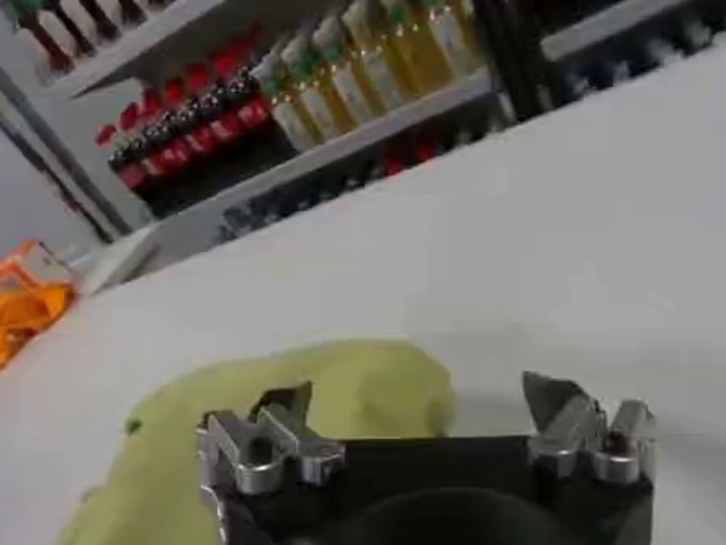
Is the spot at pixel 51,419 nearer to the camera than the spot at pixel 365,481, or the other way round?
spot at pixel 365,481
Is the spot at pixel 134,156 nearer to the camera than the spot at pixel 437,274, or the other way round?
spot at pixel 437,274
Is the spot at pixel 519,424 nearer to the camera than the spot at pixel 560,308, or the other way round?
spot at pixel 519,424
